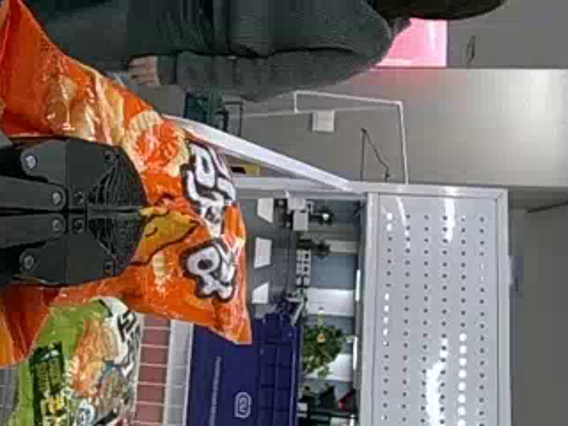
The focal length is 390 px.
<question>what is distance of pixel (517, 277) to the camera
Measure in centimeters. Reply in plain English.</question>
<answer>Pixel (517, 277) has a depth from the camera of 292.5cm.</answer>
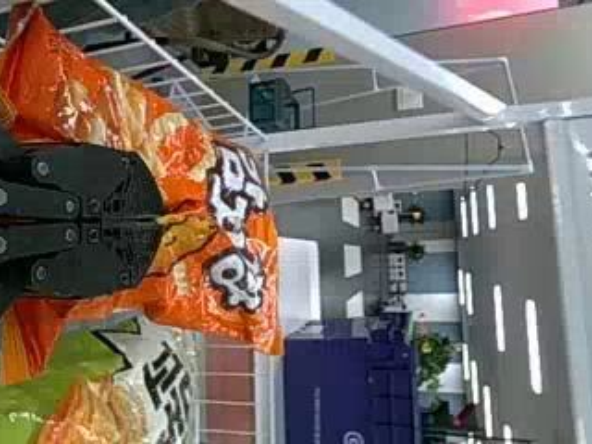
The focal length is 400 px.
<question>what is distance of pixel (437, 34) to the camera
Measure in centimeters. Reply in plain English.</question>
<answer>Pixel (437, 34) has a depth from the camera of 198.1cm.</answer>
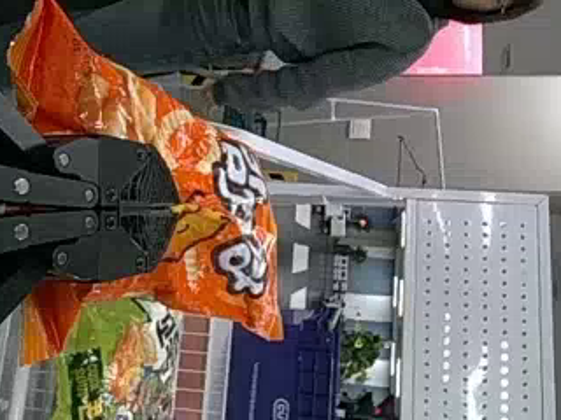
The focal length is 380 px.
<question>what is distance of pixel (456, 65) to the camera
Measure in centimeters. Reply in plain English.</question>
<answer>Pixel (456, 65) has a depth from the camera of 218.0cm.</answer>
